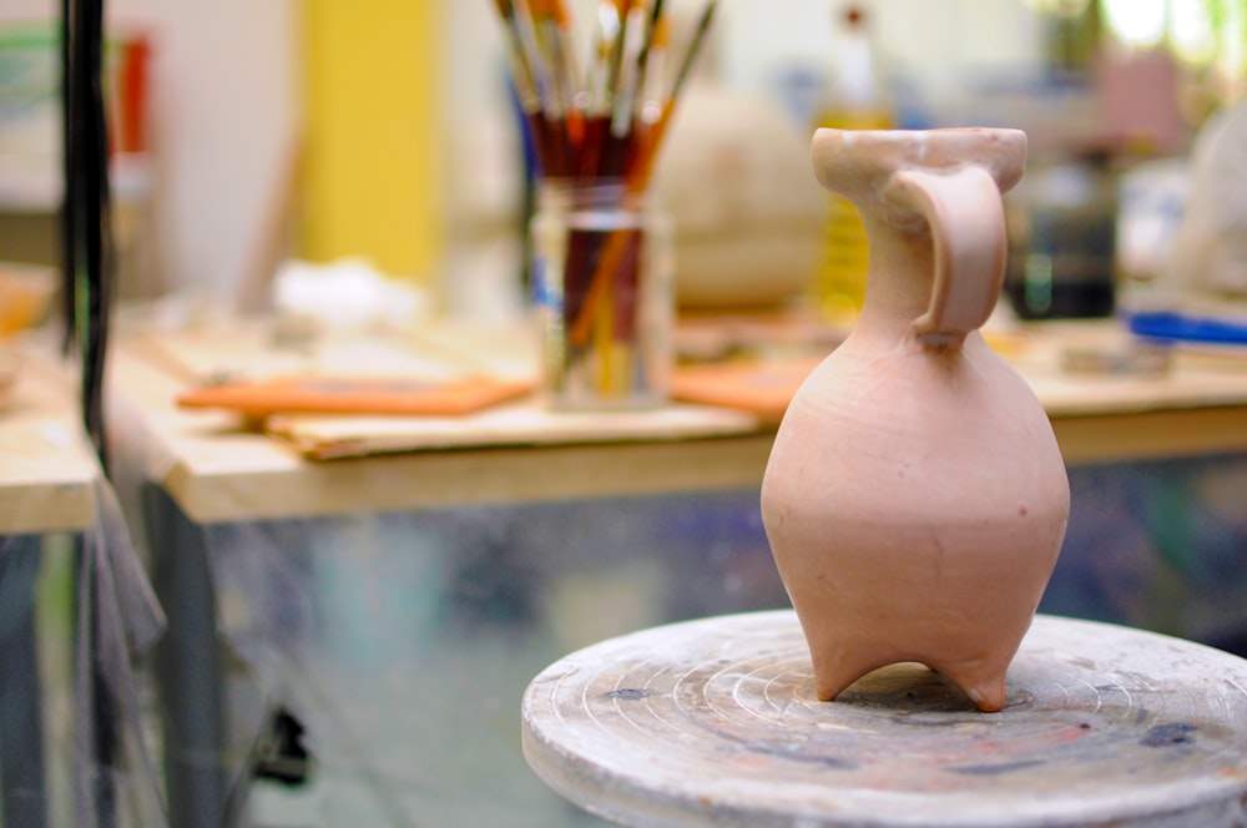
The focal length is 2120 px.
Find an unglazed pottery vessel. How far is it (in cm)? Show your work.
Location: (917, 434)
Edge pixels: (912, 659), (927, 135)
Apparent size = sqrt((927 - 912)^2 + (659 - 135)^2) = 524 px
True size ≈ 20.1 cm
Depth = focal length * true size / apparent size = 2120 * 20.1 / 524 = 81.3 cm
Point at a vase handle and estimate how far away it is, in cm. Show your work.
Location: (957, 247)
Edge pixels: (952, 170), (960, 343)
Apparent size = sqrt((960 - 952)^2 + (343 - 170)^2) = 173 px
True size ≈ 6.4 cm
Depth = focal length * true size / apparent size = 2120 * 6.4 / 173 = 78.4 cm
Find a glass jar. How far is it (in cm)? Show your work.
Location: (602, 296)
Edge pixels: (592, 181), (615, 408)
Apparent size = sqrt((615 - 592)^2 + (408 - 181)^2) = 228 px
True size ≈ 13.5 cm
Depth = focal length * true size / apparent size = 2120 * 13.5 / 228 = 125.5 cm
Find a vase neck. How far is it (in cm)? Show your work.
Location: (895, 277)
Edge pixels: (890, 339), (899, 228)
Apparent size = sqrt((899 - 890)^2 + (339 - 228)^2) = 111 px
True size ≈ 4.4 cm
Depth = focal length * true size / apparent size = 2120 * 4.4 / 111 = 84.0 cm
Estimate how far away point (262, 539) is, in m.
1.08
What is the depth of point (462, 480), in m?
1.14
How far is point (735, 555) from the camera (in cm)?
123.1
